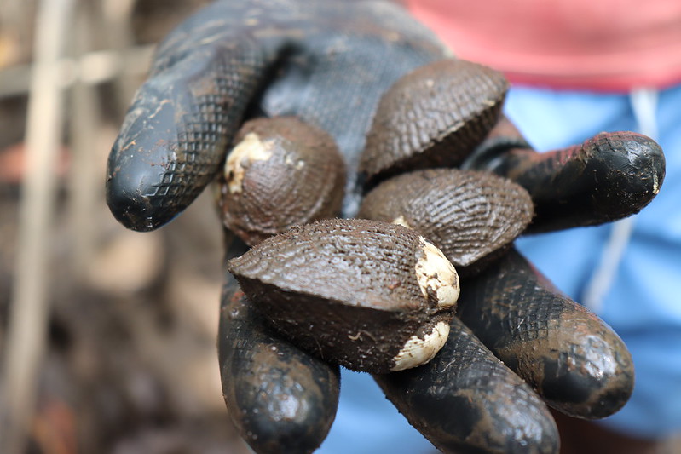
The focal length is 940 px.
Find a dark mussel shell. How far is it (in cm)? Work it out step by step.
Location: (354, 292)
Edge pixels: (227, 265), (451, 313)
Size in the image = √((451 − 227)² + (313 − 265)²) = 229 px
Actual size ≈ 5.0 cm
Distance = focal length × actual size ÷ size in the image = 940 × 5.0 ÷ 229 = 20.5 cm
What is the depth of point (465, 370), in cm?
20.5
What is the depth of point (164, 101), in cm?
22.9
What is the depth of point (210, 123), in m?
0.237
